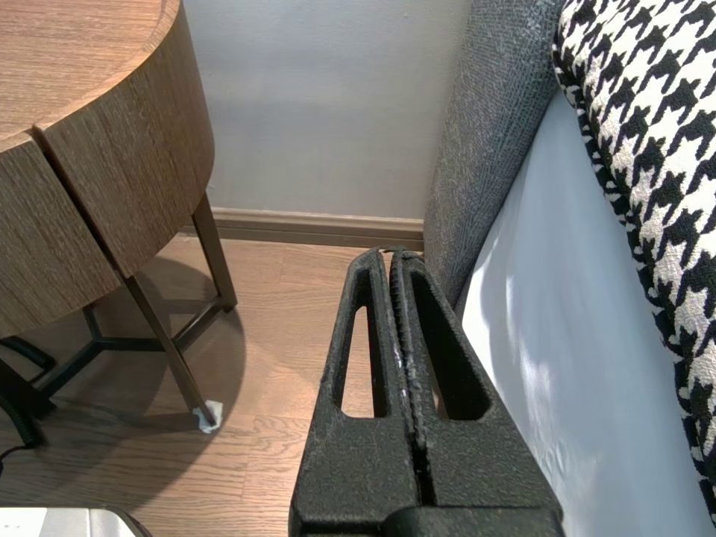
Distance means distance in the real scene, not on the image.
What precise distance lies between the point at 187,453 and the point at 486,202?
2.239ft

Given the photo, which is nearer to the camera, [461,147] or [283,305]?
[461,147]

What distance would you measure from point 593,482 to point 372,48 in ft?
1.770

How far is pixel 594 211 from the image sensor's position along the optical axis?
240 mm

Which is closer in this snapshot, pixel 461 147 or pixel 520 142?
pixel 520 142

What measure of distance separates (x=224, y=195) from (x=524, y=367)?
0.725m

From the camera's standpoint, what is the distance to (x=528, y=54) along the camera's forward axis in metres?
0.297

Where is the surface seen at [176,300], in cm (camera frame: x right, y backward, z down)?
(-40.1, -103.3, 6.9)

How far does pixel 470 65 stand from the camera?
1.428 ft

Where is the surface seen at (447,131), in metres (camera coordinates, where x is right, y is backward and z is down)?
(0.104, -0.577, -0.162)

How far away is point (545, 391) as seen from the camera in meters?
0.289

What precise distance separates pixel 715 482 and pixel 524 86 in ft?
0.801

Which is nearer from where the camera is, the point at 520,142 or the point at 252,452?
the point at 520,142

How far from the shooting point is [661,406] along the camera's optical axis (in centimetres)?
19.3

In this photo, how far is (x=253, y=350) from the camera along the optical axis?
3.124ft

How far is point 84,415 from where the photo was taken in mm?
843

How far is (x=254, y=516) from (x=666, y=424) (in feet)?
2.349

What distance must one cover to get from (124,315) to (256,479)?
41.5 centimetres

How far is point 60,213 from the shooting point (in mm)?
299

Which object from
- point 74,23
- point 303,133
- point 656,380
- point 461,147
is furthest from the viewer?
point 303,133

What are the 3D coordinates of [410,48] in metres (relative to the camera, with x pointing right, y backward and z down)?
(0.064, -0.599, -0.272)

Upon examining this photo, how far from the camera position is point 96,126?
11.22 inches

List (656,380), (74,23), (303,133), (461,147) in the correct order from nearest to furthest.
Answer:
(656,380)
(74,23)
(461,147)
(303,133)
